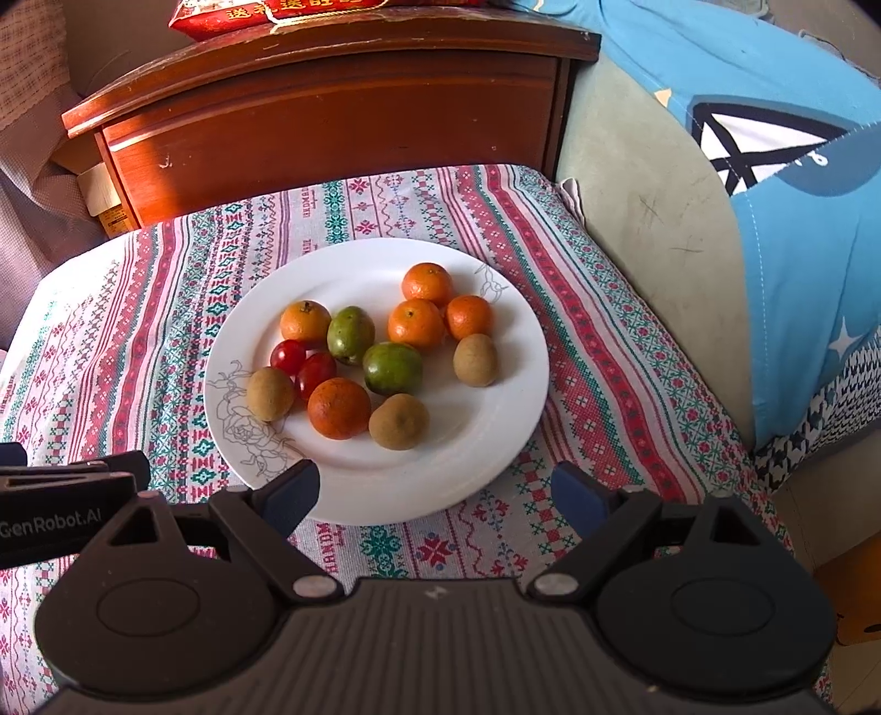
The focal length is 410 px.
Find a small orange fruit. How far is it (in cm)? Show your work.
Position in the image: (469, 314)
Edges: (445, 320), (491, 312)
Apparent size = √((491 − 445)² + (320 − 312)²) = 47 px
Actual size ≈ 2.6 cm
Depth = focal length × actual size ÷ apparent size = 410 × 2.6 ÷ 47 = 22.7 cm
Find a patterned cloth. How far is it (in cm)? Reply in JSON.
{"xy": [102, 370], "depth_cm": 22.8}
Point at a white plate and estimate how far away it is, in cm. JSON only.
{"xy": [478, 430], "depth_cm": 20.5}
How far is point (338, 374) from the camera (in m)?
0.226
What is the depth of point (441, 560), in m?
0.175
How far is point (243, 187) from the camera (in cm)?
32.8
